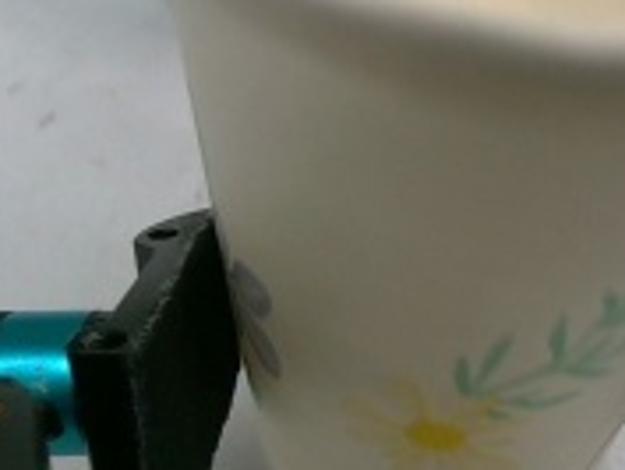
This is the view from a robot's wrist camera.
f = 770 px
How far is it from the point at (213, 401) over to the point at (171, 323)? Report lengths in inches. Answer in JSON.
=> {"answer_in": 0.7}
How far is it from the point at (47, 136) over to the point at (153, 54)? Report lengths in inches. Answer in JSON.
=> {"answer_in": 1.3}
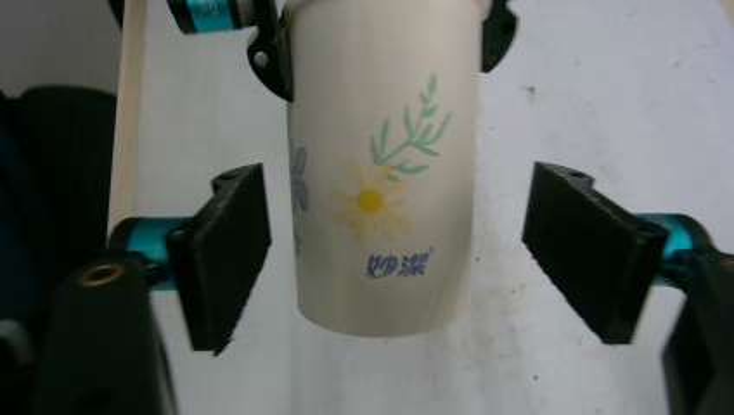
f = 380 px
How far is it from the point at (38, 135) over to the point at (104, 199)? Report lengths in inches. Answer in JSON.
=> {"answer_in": 2.9}
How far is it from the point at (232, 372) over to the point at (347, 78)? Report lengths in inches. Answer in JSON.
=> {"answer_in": 6.0}
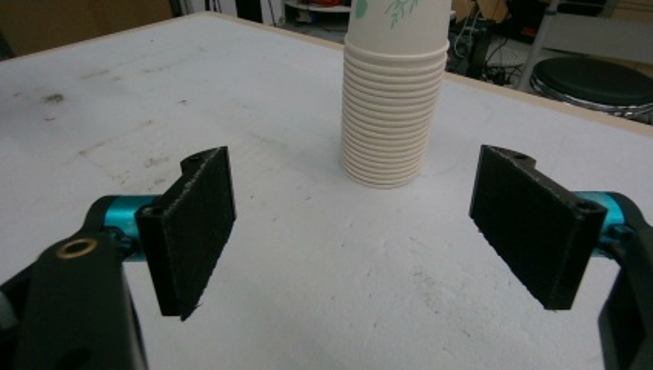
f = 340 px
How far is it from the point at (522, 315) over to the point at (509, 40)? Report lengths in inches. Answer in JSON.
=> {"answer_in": 109.1}
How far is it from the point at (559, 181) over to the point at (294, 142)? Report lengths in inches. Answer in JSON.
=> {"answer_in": 9.2}
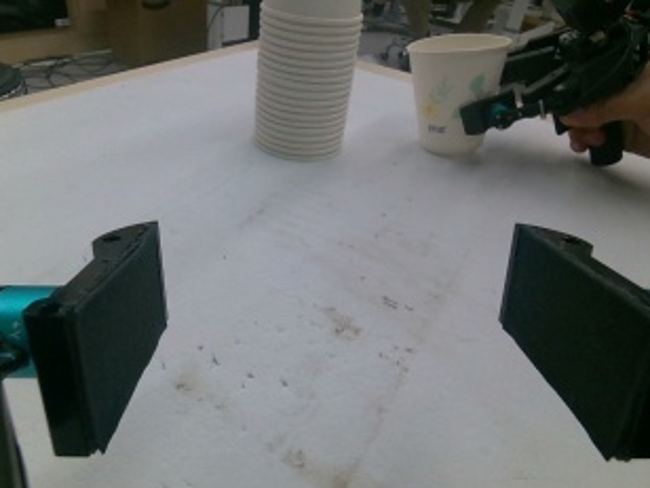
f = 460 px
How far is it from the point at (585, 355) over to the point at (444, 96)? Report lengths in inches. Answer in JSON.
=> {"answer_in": 12.6}
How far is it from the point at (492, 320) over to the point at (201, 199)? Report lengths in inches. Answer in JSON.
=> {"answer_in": 7.2}
